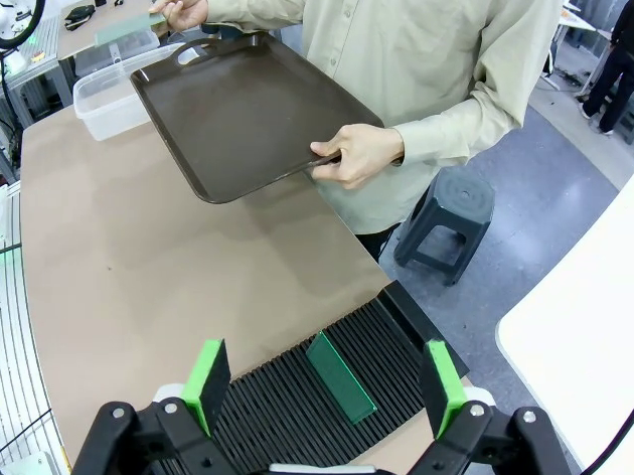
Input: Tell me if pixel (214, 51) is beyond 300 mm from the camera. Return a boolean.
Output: true
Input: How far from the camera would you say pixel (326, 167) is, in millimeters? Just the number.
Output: 474
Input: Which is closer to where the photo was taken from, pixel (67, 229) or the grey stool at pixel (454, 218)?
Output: pixel (67, 229)
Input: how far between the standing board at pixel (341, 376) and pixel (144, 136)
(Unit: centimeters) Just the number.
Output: 67.8
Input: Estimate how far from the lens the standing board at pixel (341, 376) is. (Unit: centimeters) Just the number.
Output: 42.5
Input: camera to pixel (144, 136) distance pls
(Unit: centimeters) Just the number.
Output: 75.0
